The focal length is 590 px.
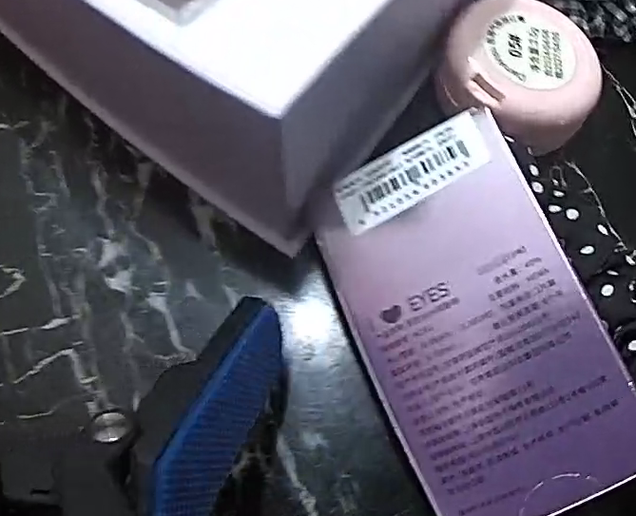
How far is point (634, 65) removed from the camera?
17.8 centimetres

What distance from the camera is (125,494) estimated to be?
0.251ft

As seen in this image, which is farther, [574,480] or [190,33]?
[190,33]

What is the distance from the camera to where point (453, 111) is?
0.159 metres

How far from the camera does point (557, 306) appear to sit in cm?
11.3

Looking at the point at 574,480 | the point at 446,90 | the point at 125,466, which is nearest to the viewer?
the point at 125,466

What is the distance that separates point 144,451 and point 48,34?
0.118m

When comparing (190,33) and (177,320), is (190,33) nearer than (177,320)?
No

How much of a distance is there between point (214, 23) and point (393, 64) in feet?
0.234

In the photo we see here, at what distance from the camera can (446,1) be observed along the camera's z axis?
143 millimetres

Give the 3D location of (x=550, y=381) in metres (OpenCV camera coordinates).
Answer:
(0.046, 0.027, 0.112)

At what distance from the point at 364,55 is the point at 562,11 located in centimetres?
9.7

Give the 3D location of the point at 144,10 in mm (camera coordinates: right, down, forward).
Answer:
(-62, -77, 178)

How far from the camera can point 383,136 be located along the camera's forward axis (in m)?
0.165

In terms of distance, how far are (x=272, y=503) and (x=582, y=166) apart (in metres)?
0.131

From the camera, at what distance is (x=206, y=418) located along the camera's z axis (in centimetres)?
9.4

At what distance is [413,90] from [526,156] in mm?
41

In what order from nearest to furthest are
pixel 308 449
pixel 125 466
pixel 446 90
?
pixel 125 466 < pixel 308 449 < pixel 446 90

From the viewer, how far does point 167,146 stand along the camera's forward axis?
0.146m

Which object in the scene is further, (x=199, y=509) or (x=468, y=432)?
(x=468, y=432)

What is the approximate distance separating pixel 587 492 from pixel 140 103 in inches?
5.18

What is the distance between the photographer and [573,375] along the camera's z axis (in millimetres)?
110

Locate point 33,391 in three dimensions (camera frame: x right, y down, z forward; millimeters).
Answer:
(-77, 37, 140)
